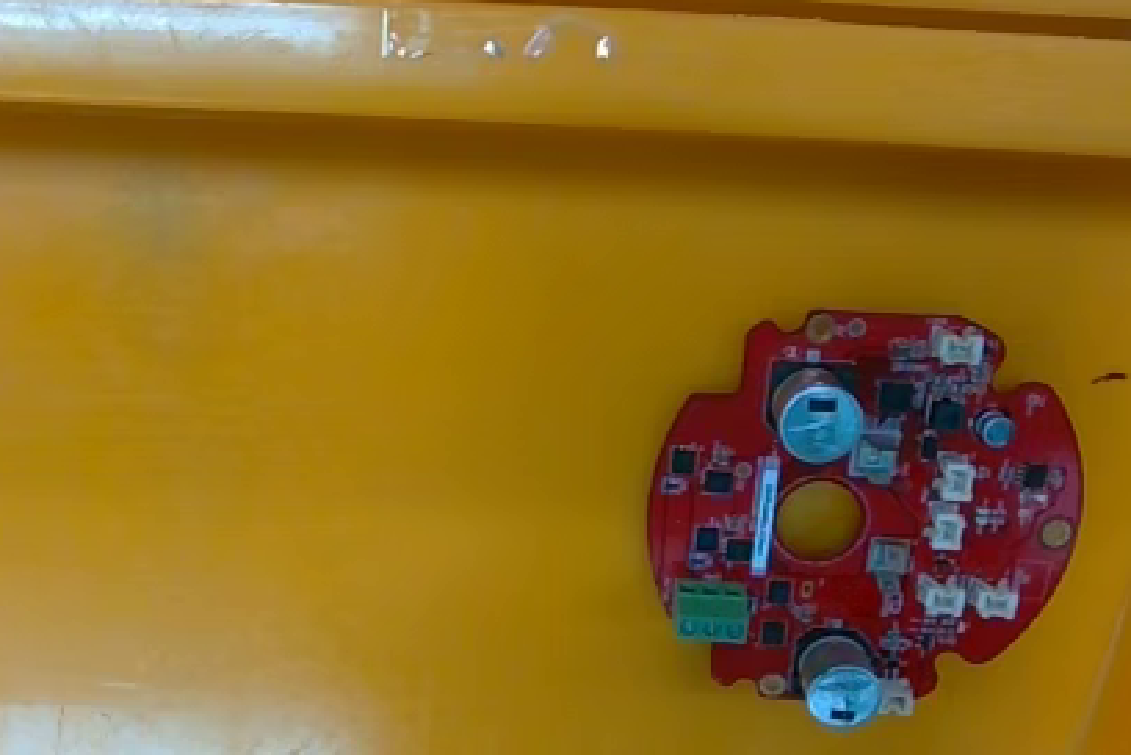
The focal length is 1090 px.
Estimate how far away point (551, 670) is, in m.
0.260
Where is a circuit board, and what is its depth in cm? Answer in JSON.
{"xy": [966, 510], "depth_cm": 23.1}
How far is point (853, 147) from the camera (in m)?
0.159
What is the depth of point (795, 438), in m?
0.215
